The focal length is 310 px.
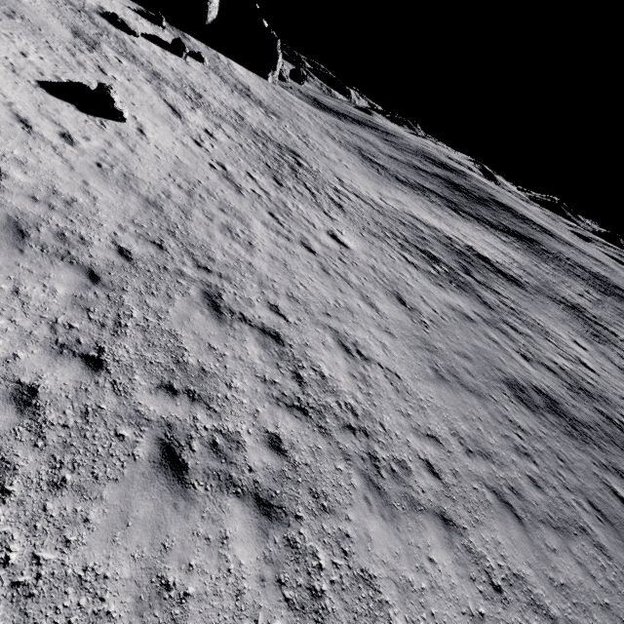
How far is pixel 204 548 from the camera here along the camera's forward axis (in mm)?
4512

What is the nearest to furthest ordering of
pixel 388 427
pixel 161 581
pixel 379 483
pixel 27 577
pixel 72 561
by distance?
1. pixel 27 577
2. pixel 72 561
3. pixel 161 581
4. pixel 379 483
5. pixel 388 427

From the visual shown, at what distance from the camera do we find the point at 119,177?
389 inches

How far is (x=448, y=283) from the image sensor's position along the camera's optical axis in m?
19.5

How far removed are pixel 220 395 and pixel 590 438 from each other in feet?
48.9

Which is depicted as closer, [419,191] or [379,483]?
[379,483]

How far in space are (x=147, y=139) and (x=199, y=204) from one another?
14.4 ft

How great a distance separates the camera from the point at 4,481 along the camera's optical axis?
13.0 ft

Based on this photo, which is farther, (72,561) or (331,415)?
(331,415)

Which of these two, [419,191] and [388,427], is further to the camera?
[419,191]

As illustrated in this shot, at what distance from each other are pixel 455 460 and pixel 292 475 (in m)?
5.00

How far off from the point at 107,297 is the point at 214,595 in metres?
5.63

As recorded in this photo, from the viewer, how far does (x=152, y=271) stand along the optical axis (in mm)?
7805

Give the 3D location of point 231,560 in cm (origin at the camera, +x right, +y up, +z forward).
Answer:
(-118, -364, 458)

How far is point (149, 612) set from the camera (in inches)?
150

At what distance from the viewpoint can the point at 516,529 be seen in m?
7.63

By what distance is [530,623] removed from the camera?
6098 millimetres

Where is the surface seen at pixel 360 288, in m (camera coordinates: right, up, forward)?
(2.07, 1.02, 13.35)

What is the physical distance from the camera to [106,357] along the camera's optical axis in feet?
18.7

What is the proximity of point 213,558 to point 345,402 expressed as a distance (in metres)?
4.36

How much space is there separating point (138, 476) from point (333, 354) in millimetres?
5668

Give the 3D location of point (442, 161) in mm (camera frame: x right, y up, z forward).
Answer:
(30116, 34853, 72188)

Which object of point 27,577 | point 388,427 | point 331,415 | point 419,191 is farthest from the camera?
point 419,191
